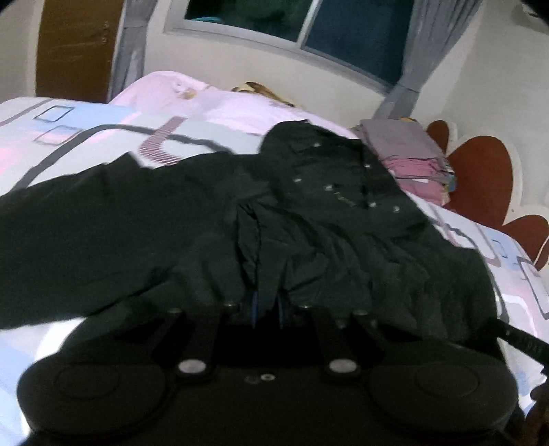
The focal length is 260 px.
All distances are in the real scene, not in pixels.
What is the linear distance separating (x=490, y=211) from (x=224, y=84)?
1761 mm

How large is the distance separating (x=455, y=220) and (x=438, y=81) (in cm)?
159.0

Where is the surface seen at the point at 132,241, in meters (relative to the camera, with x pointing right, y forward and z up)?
(-0.103, 0.172, -0.006)

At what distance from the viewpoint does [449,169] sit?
120.6cm

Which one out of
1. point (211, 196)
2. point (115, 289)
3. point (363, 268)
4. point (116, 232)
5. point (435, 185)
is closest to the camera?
point (115, 289)

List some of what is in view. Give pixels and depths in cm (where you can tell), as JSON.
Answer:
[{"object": "pink pillow", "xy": [205, 102], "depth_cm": 67.3}, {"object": "black jacket", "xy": [308, 223]}, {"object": "brown scalloped headboard", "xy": [480, 178], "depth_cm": 108.4}, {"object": "patterned bed sheet", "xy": [85, 137], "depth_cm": 27.6}]

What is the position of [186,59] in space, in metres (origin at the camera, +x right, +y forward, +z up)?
(-0.539, 1.283, 1.104)

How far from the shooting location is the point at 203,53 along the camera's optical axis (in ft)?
4.18

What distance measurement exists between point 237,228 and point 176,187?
0.271 ft

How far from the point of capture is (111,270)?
151mm

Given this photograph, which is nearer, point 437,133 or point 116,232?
point 116,232

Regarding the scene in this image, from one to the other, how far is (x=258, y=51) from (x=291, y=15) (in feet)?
1.12

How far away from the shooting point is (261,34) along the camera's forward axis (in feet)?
4.10

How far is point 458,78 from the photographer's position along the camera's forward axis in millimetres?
1287

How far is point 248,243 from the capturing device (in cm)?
20.0

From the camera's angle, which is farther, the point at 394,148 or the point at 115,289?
the point at 394,148

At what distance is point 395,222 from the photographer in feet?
1.06

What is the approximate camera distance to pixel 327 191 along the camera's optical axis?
1.027ft
